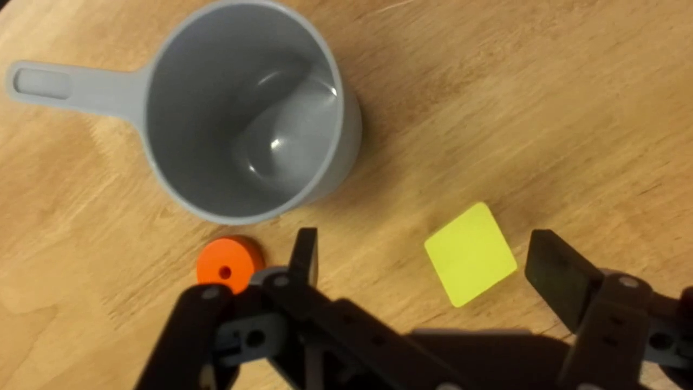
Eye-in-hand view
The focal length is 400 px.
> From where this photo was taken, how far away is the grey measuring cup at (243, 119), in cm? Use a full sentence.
The distance between the lens and the grey measuring cup at (243, 119) is 20.8 centimeters.
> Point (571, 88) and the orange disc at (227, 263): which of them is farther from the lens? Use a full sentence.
Seen from the camera, of point (571, 88) and the orange disc at (227, 263) the further one is the orange disc at (227, 263).
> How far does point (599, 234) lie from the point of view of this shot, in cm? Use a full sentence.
Looking through the camera, point (599, 234) is about 16.8 centimeters away.
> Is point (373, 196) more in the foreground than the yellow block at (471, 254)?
nope
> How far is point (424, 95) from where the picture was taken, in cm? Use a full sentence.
From the viewpoint of this photo, point (424, 95) is 18.8 centimeters away.
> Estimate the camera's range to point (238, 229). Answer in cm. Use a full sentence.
The distance between the lens and point (238, 229) is 21.7 centimeters.
